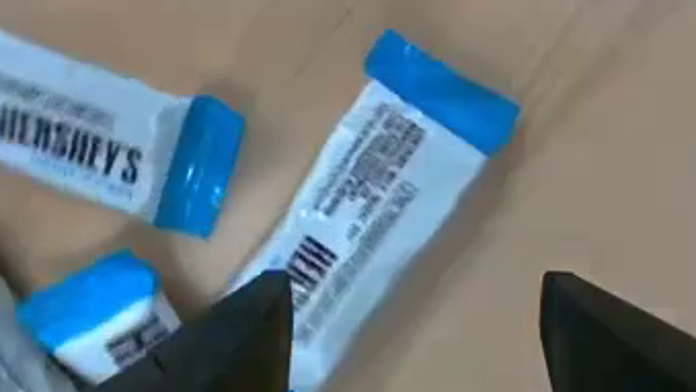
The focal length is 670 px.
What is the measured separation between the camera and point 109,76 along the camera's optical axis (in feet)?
0.457

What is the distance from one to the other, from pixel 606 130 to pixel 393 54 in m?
0.051

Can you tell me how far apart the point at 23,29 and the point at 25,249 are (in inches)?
2.05

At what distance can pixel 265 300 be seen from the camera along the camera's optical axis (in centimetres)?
9.0

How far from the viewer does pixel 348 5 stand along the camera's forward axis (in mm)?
138

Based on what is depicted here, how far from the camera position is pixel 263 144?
150 millimetres

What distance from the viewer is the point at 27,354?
158 mm

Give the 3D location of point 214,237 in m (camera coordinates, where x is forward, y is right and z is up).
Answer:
(0.158, -0.031, -0.010)

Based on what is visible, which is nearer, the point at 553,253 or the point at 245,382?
the point at 245,382

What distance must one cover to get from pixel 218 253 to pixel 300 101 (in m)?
0.042

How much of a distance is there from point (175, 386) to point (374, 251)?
0.082 meters

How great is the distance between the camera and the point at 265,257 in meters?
0.150

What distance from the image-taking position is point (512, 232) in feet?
0.507

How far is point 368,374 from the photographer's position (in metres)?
0.170

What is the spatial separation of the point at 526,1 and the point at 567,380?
79 millimetres

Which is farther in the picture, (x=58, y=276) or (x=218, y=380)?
(x=58, y=276)

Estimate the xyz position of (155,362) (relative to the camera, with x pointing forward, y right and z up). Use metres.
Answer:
(0.072, -0.021, -0.018)

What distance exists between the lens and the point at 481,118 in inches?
5.42

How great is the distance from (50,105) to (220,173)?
3.8 cm

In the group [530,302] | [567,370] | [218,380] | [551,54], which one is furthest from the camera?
[530,302]

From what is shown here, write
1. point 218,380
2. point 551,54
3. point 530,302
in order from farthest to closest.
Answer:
point 530,302 → point 551,54 → point 218,380

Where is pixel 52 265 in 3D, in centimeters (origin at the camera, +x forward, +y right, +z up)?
(16.2, -7.1, -1.7)
